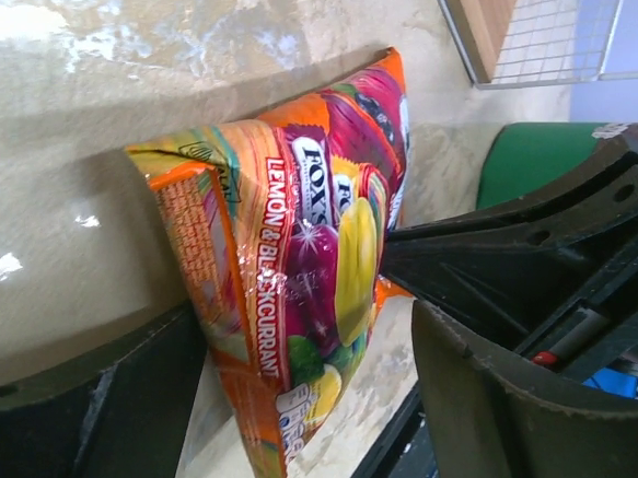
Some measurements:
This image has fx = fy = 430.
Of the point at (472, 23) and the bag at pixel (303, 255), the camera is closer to the bag at pixel (303, 255).
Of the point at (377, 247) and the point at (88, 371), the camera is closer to the point at (88, 371).
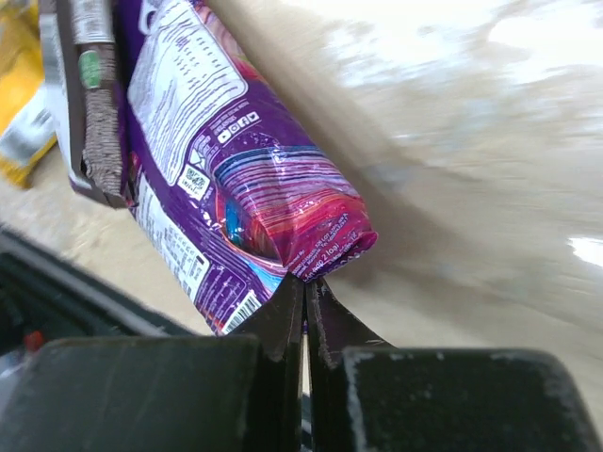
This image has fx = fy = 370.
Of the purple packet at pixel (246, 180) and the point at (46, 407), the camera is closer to the point at (46, 407).
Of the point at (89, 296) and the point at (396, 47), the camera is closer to the point at (396, 47).
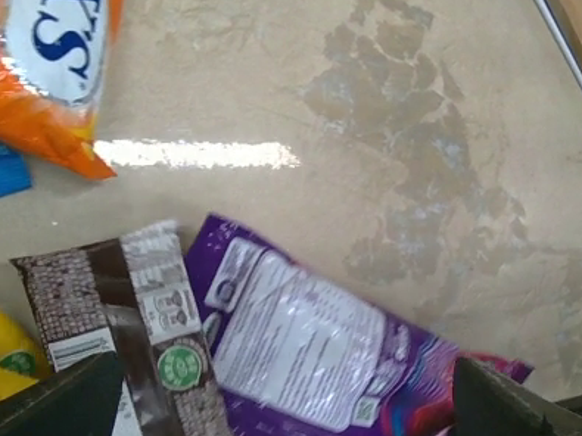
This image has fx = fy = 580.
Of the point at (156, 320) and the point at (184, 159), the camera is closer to the point at (156, 320).
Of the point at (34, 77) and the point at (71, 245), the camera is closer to the point at (34, 77).
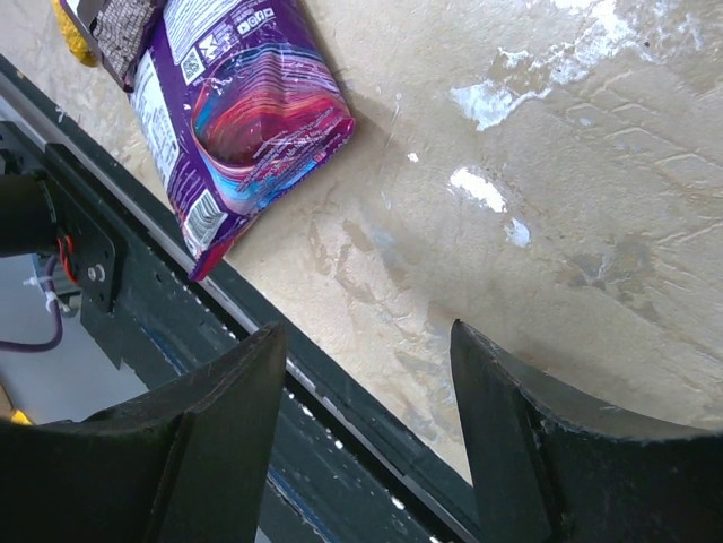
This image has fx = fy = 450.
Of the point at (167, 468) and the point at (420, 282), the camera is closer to the point at (167, 468).
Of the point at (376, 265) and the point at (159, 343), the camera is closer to the point at (376, 265).
